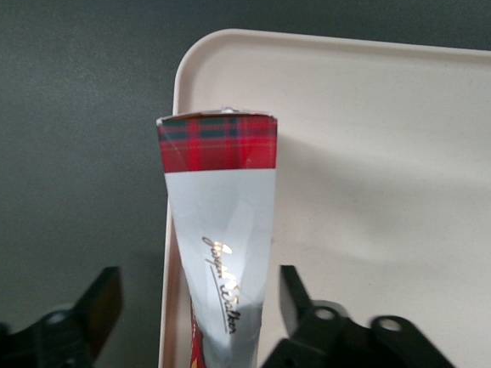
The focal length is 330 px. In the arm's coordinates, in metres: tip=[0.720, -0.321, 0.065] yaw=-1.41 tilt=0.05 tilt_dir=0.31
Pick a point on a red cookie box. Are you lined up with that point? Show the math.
Red cookie box: at (219, 206)
Where the gripper would land: (197, 273)
Error right in the picture ≈ 0.012 m
Error up in the picture ≈ 0.046 m
Picture right, in the arm's axes = (cos(yaw), sin(yaw)) = (cos(-1.41), sin(-1.41)) = (0.160, -0.987)
Picture up, in the arm's axes = (-sin(yaw), cos(yaw)) = (0.987, 0.160)
Move = error right · picture right + error up · picture up = 0.012 · (0.160, -0.987) + 0.046 · (0.987, 0.160) = (0.047, -0.004) m
New position = tip + move = (0.720, -0.321) + (0.047, -0.004) = (0.767, -0.325) m
Distance to move = √(0.047² + (-0.004)²) = 0.047 m
Lined up (within 0.02 m)? 0.047 ≥ 0.02, so no
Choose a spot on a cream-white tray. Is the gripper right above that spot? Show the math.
Cream-white tray: at (371, 173)
Where the gripper would land: (197, 273)
Error right in the picture ≈ 0.109 m
Error up in the picture ≈ 0.041 m
Picture right, in the arm's axes = (cos(yaw), sin(yaw)) = (cos(-1.41), sin(-1.41)) = (0.160, -0.987)
Picture up, in the arm's axes = (-sin(yaw), cos(yaw)) = (0.987, 0.160)
Move = error right · picture right + error up · picture up = 0.109 · (0.160, -0.987) + 0.041 · (0.987, 0.160) = (0.058, -0.101) m
New position = tip + move = (0.720, -0.321) + (0.058, -0.101) = (0.778, -0.422) m
Distance to move = √(0.058² + (-0.101)²) = 0.116 m
Lined up (within 0.02 m)? 0.116 ≥ 0.02, so no
